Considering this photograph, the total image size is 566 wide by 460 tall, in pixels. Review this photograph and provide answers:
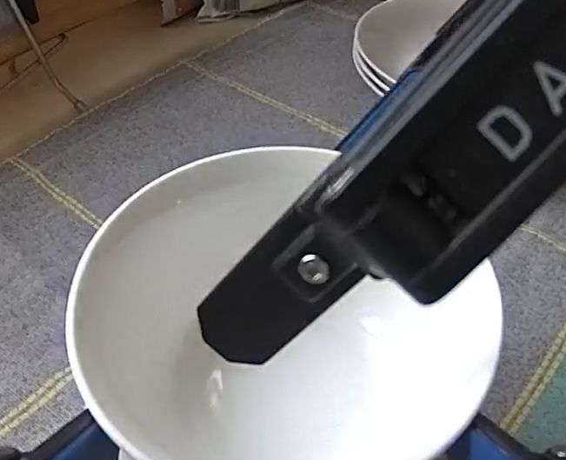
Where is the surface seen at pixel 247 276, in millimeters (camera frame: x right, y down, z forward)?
(-6, 8, 106)

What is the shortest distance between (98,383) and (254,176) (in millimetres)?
80

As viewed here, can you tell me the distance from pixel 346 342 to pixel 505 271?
6.10 inches

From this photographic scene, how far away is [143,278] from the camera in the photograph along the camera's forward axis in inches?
6.88

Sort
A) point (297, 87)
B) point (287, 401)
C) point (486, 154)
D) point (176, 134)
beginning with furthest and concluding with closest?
1. point (297, 87)
2. point (176, 134)
3. point (287, 401)
4. point (486, 154)

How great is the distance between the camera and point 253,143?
384 millimetres

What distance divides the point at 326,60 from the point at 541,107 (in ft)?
1.35

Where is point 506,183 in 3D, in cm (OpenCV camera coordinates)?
(2.4, -0.5, 6.8)

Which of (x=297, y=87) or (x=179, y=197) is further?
(x=297, y=87)

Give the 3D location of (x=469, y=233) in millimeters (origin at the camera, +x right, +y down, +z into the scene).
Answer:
(21, 0, 71)

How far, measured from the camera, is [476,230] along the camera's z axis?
71 mm

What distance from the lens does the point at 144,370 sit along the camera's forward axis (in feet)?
0.53

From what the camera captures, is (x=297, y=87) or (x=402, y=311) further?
(x=297, y=87)

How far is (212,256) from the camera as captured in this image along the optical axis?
18.9 centimetres

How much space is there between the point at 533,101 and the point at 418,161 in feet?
0.05

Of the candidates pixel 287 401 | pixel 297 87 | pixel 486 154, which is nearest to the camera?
pixel 486 154

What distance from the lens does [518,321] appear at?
28.5cm

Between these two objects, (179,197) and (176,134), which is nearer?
(179,197)

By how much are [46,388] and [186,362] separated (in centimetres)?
11.3

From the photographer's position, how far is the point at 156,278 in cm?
17.8

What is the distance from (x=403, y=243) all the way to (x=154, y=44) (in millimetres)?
452

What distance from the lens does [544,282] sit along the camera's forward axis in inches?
11.91

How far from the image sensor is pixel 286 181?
192 millimetres
